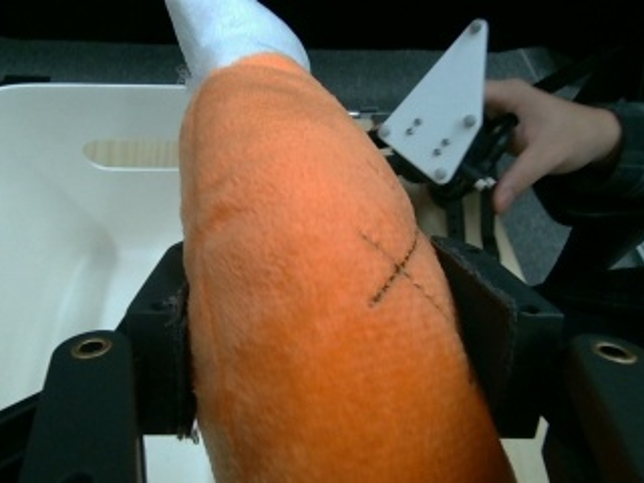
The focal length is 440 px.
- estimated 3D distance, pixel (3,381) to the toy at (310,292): 268 millimetres
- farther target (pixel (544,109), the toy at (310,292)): pixel (544,109)
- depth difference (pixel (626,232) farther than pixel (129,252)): 164 millimetres
